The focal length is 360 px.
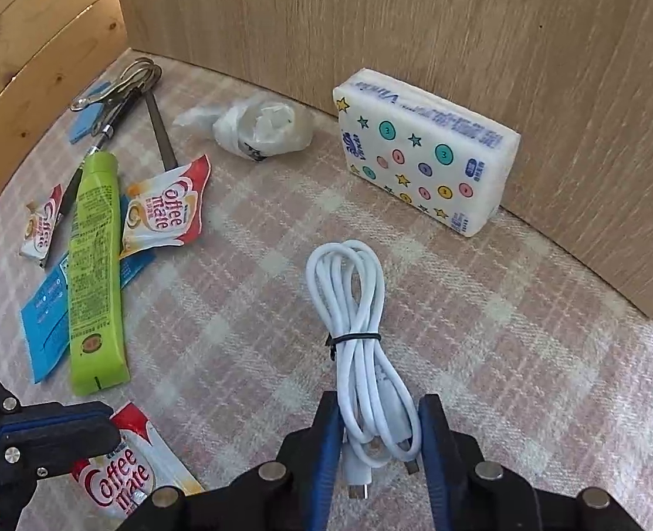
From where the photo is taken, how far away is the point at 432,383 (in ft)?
0.429

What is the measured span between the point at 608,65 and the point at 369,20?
0.100 metres

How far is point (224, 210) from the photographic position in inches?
7.38

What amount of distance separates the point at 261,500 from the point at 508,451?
100 millimetres

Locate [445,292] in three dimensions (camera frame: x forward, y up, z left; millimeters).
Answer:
(145, -11, -49)

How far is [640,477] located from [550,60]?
0.569 ft

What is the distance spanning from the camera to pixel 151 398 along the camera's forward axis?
153 millimetres

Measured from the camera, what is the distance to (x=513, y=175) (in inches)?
5.40

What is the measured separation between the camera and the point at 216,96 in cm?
23.7

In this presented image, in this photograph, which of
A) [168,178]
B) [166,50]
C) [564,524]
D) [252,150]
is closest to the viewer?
[564,524]

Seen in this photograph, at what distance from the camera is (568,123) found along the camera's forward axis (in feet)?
0.334

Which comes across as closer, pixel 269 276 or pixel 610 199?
pixel 610 199

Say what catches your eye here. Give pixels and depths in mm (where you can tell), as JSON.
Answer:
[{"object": "bundled white cable", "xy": [358, 328]}, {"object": "coffee creamer sachet", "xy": [124, 473], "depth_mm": 118}]

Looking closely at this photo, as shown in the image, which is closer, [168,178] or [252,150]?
[252,150]

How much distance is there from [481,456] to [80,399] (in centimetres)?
20.3

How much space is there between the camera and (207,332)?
0.526ft

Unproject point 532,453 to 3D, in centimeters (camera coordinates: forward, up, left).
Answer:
(11.0, -7.2, -7.9)

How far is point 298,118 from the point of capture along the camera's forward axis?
0.169 meters
